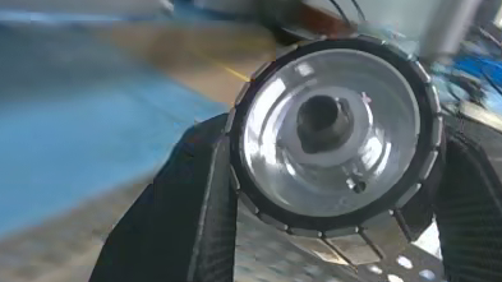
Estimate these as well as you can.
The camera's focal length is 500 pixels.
width of the ribbed metal roller in scene (cm): 3.7
